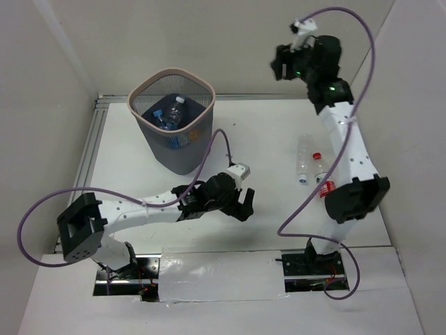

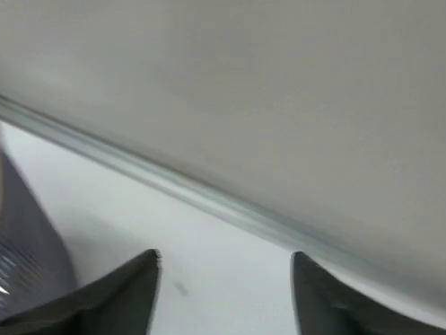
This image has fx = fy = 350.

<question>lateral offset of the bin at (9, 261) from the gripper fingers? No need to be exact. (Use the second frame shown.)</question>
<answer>Should be 19 centimetres to the left.</answer>
